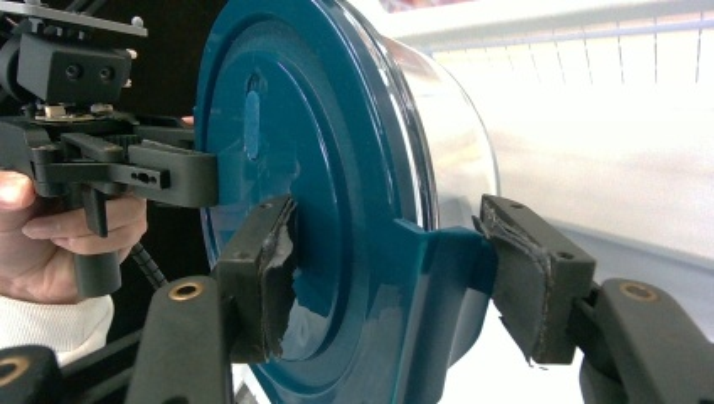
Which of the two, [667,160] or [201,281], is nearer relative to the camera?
[201,281]

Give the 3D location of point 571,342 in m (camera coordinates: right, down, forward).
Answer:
(0.040, 0.026, 0.068)

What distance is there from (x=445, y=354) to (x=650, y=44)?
0.411 m

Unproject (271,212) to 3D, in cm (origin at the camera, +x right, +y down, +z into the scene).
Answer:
(-2.0, 0.3, 8.5)

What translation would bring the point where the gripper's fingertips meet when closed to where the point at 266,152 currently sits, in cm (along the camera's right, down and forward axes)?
(-3.8, -2.3, 0.6)

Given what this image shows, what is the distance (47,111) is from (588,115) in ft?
1.328

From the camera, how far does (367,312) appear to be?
0.270 ft

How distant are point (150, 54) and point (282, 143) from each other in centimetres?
112.3

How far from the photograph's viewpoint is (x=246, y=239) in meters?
0.072

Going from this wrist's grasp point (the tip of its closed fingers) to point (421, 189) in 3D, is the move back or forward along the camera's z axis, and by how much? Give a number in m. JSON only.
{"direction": "back", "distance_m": 0.036}

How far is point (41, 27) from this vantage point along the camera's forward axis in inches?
7.12

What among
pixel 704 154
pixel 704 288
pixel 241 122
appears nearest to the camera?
pixel 241 122

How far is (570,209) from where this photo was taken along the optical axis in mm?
300

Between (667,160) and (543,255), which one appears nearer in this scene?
(543,255)

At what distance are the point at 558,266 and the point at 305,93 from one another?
0.226 feet

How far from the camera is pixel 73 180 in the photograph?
6.11 inches

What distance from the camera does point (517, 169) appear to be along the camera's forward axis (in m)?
0.350

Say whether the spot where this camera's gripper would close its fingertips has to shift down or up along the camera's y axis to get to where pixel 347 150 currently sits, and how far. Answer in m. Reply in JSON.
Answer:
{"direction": "up", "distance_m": 0.018}

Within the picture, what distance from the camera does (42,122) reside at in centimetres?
18.2

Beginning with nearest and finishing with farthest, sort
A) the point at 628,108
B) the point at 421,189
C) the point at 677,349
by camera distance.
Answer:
the point at 677,349 → the point at 421,189 → the point at 628,108

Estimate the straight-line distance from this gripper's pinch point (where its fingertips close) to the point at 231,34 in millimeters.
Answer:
90

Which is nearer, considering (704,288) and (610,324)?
(610,324)

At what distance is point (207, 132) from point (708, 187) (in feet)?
1.070

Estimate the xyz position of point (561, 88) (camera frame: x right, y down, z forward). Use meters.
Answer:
(0.210, -0.116, 0.373)

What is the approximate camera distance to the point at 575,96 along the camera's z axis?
1.176ft

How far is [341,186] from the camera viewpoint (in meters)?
0.085

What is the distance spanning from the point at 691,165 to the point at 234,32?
32.1 cm
